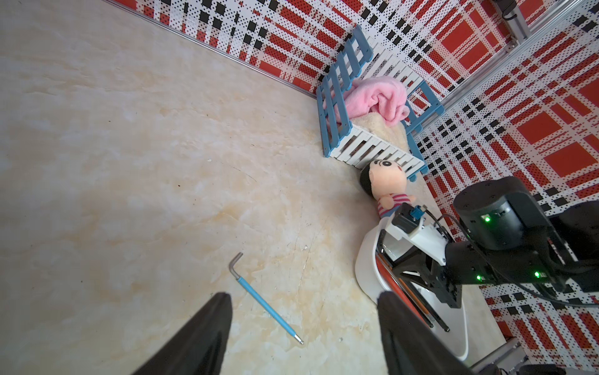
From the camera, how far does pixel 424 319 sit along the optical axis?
41.2cm

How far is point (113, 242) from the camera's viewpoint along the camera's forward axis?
242 millimetres

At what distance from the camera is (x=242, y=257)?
1.026ft

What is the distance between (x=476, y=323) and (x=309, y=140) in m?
0.636

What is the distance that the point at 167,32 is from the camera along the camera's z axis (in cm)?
47.3

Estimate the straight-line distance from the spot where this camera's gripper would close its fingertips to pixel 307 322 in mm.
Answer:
265

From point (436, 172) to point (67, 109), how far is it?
1060 millimetres

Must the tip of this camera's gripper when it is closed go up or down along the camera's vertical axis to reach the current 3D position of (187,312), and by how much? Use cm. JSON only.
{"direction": "down", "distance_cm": 9.1}

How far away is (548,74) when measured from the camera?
0.639 meters

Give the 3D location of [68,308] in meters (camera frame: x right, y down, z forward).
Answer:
(-0.224, 0.111, 0.201)

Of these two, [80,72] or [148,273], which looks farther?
[80,72]

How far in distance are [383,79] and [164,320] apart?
624 millimetres

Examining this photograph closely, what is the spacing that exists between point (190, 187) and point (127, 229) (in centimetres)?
9.3

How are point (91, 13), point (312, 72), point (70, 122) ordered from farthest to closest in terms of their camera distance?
point (312, 72), point (91, 13), point (70, 122)

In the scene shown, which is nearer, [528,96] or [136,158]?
[136,158]

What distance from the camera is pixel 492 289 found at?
2.252 feet

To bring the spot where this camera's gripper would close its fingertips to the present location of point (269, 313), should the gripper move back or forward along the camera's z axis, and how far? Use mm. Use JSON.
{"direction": "forward", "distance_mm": 199}

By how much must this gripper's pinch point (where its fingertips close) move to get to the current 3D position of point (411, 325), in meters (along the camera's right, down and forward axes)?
(0.038, -0.006, -0.024)

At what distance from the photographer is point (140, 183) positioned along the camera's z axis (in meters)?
0.289

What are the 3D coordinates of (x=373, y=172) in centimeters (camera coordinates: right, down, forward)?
(17.8, -2.9, 51.5)

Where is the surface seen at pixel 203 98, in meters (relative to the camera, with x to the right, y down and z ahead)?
(-0.200, -0.167, 0.430)

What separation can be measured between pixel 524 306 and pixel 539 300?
1.67 inches

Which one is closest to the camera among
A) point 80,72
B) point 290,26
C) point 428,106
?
point 80,72

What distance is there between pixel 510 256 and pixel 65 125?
0.572m

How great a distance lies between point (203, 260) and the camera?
28.4 cm

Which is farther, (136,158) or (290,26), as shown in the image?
(290,26)

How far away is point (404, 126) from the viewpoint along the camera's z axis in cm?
71.8
